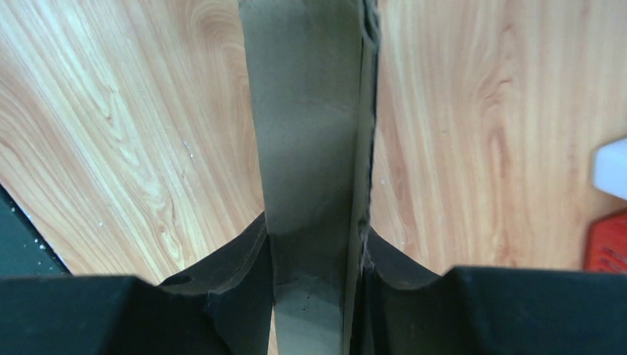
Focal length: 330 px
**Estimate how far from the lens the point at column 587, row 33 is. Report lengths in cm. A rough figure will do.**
Roughly 27 cm.

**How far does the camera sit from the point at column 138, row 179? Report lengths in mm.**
It's roughly 228 mm from the lens.

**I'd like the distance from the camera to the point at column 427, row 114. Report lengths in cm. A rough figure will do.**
I'd estimate 26 cm.

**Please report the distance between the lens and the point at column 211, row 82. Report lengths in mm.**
The depth is 216 mm.

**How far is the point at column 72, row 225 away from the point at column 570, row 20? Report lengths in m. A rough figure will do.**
Somewhere around 0.41 m.

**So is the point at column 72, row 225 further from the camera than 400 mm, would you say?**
nope

